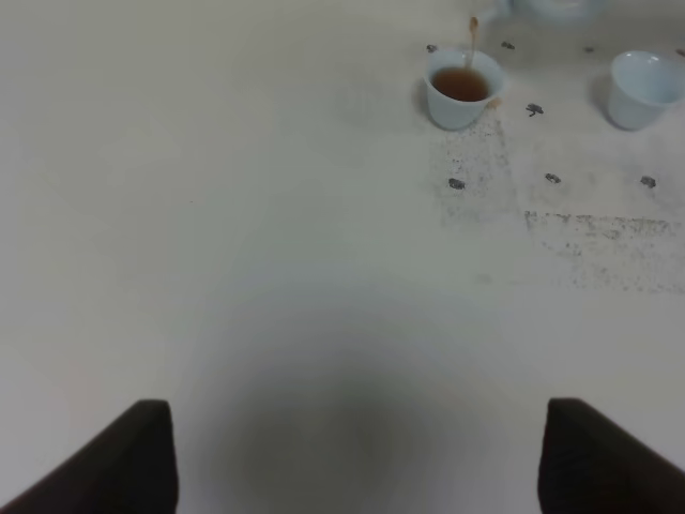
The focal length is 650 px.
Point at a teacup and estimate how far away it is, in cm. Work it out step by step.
Location: (639, 89)
Endpoints: (642, 128), (650, 52)
Span in the image = √((650 - 642)² + (128 - 52)²) = 76 px
Actual span ≈ 5.8 cm
Distance from the camera = focal length · actual span / span in the image = 650 · 5.8 / 76 = 49.6 cm
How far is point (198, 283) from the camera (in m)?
0.387
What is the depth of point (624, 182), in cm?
46.4
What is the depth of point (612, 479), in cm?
9.6
